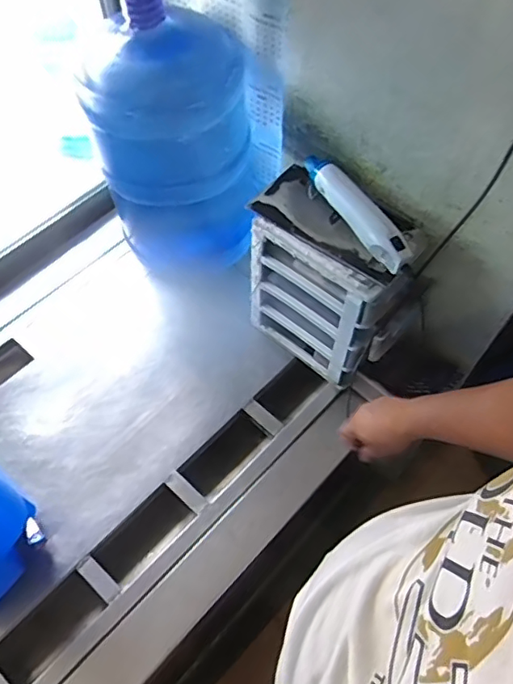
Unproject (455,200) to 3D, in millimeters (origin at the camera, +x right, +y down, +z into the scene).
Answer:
(271, -191, 754)

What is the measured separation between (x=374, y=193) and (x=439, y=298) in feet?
0.641

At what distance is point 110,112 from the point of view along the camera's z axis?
33.85 inches

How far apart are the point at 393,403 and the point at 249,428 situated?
1.149 ft

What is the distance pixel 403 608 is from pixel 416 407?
0.303 metres

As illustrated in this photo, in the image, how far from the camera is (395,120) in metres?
0.725

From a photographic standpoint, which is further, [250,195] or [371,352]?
[250,195]

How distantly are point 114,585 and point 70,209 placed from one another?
69.5cm

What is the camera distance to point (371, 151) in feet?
2.587

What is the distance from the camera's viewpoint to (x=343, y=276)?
77.0cm

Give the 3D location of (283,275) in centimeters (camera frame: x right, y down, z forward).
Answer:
(4.2, -10.4, 87.2)

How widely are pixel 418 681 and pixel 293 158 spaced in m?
0.784

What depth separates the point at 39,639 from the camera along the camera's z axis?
114.7 centimetres

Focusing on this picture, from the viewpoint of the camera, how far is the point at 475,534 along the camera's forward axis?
0.316m

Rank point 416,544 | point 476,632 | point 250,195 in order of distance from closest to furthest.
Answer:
point 476,632, point 416,544, point 250,195

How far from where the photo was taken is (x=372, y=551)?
0.439 metres

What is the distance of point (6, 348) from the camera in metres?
1.033

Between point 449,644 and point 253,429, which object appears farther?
point 253,429

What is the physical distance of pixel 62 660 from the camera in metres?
0.774

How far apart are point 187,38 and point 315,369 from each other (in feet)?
1.822

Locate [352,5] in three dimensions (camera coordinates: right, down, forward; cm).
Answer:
(12.3, -42.8, 72.5)

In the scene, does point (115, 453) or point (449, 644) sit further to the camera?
point (115, 453)

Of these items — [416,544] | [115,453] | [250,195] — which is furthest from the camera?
[250,195]
